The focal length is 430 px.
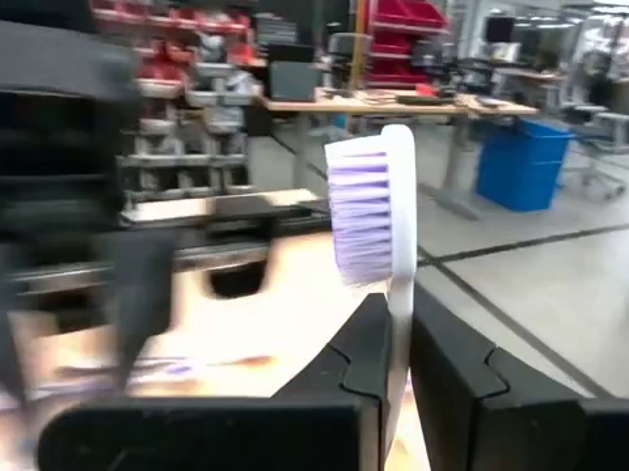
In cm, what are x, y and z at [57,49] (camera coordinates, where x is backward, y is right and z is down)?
(-15.6, -9.0, -6.5)

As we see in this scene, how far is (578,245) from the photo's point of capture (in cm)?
260.2

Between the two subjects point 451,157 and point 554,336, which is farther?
point 451,157

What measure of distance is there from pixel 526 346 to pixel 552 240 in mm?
1277

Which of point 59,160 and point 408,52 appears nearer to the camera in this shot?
point 59,160

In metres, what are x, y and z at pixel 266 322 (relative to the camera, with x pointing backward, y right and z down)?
(-0.459, -0.050, 0.093)

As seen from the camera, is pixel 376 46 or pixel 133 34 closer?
pixel 133 34

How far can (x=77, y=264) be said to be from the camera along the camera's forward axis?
0.575 feet

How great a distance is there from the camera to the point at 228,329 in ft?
1.461

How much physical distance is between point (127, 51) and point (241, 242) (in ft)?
0.302

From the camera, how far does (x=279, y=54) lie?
216.2 cm

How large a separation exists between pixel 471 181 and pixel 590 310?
1.870m

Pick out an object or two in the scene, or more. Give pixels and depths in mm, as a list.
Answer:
- white toothbrush (384, 196): 86 mm

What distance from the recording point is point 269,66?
2158mm

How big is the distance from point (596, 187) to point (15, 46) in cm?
448.3

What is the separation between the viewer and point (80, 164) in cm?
17.3

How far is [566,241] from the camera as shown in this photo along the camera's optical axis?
8.722 ft

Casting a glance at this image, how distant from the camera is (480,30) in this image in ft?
16.719
